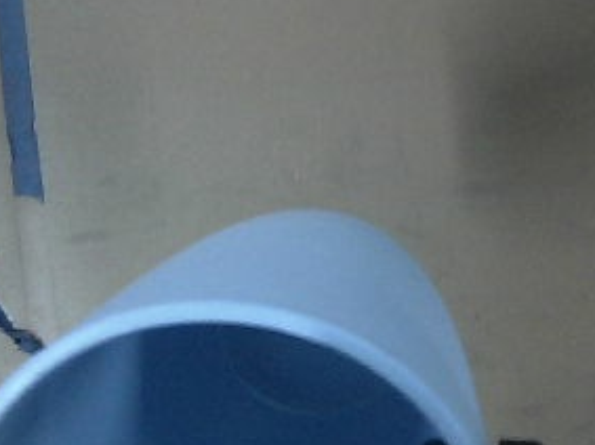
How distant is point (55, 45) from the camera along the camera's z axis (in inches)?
13.30

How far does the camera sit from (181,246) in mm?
345

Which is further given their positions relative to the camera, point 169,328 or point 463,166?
point 463,166

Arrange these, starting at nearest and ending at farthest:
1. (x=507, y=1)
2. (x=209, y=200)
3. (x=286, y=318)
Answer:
(x=286, y=318) → (x=507, y=1) → (x=209, y=200)

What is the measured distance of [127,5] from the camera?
1.087 feet

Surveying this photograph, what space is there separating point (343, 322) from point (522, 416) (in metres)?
0.216

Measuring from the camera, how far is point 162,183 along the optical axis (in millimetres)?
341

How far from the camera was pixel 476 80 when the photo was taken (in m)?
0.318

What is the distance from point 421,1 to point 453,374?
0.179 m

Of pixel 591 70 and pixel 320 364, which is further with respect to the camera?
pixel 591 70

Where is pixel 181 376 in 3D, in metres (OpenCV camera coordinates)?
(-0.025, 0.034, 0.223)

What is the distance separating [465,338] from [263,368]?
115mm

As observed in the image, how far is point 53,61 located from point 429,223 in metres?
0.139

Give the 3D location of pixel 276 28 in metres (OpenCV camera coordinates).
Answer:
(-0.007, -0.065, 0.325)

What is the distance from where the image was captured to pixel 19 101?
343 mm

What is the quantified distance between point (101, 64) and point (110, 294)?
8.0 centimetres

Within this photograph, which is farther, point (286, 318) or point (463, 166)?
point (463, 166)

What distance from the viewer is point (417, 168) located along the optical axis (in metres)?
0.327

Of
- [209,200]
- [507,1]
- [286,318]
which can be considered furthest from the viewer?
[209,200]

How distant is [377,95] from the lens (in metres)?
0.324

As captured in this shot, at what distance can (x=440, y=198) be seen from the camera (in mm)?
328

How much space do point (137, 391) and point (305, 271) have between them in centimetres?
4.8

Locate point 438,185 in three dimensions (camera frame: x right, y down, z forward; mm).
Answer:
(48, -12, 327)
